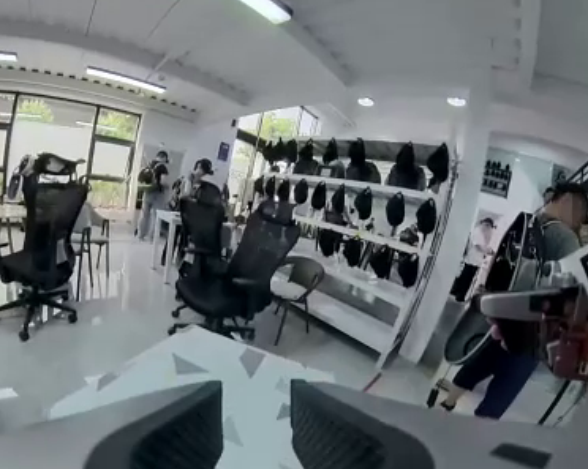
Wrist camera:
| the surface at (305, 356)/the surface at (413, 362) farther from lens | the surface at (413, 362) |
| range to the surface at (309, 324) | 2.32 meters |
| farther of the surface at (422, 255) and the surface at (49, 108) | the surface at (49, 108) |
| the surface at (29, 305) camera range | 0.99 meters |
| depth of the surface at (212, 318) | 1.22 meters |
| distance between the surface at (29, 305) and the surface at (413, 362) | 3.30 meters |
